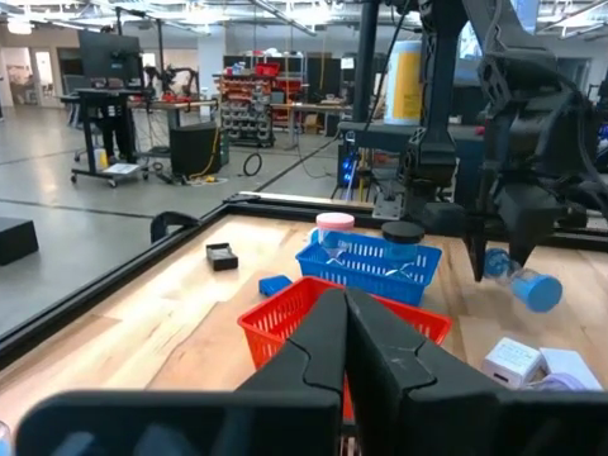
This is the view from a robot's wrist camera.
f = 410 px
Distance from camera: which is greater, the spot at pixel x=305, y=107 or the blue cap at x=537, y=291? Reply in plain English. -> Depth comparison of the spot at pixel x=305, y=107 and the blue cap at x=537, y=291: the farther is the spot at pixel x=305, y=107.
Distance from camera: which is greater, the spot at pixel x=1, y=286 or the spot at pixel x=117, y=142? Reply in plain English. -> Depth comparison of the spot at pixel x=1, y=286 and the spot at pixel x=117, y=142: the farther is the spot at pixel x=117, y=142.
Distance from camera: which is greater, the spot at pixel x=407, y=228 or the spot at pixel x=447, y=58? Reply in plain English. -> Depth comparison of the spot at pixel x=407, y=228 and the spot at pixel x=447, y=58: the farther is the spot at pixel x=447, y=58.
